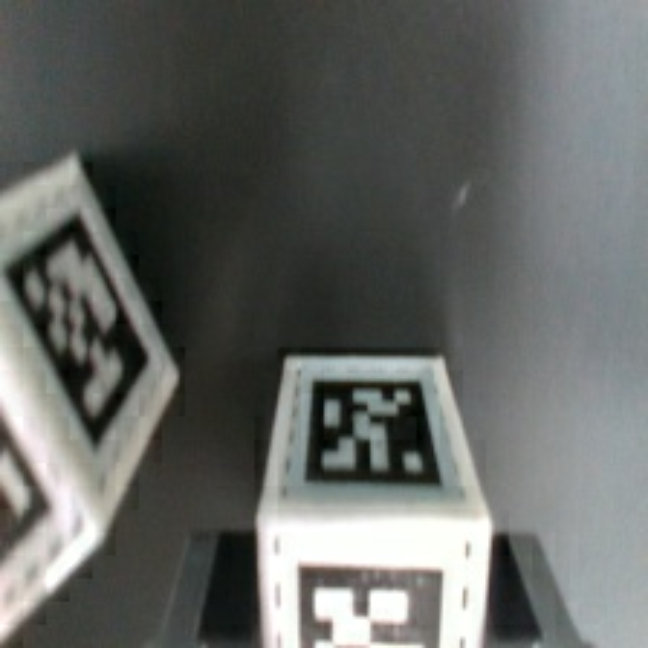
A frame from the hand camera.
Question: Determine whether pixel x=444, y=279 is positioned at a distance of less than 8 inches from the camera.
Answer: yes

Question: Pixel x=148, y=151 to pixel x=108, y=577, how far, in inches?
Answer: approx. 2.3 inches

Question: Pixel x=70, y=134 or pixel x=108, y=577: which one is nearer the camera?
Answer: pixel x=70, y=134

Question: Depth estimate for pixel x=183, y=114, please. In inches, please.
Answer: approx. 3.3 inches

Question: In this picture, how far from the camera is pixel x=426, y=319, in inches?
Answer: approx. 3.6 inches

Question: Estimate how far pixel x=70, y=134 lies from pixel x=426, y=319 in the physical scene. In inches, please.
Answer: approx. 2.8 inches

